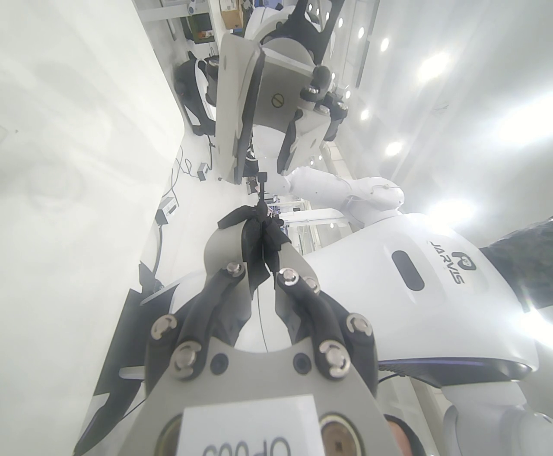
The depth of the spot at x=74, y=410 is 0.24 meters.
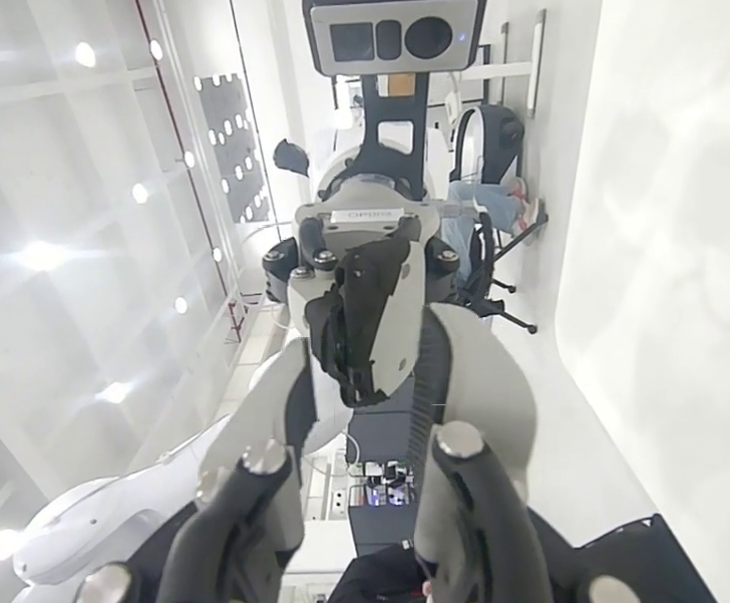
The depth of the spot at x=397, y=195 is 0.24 meters.
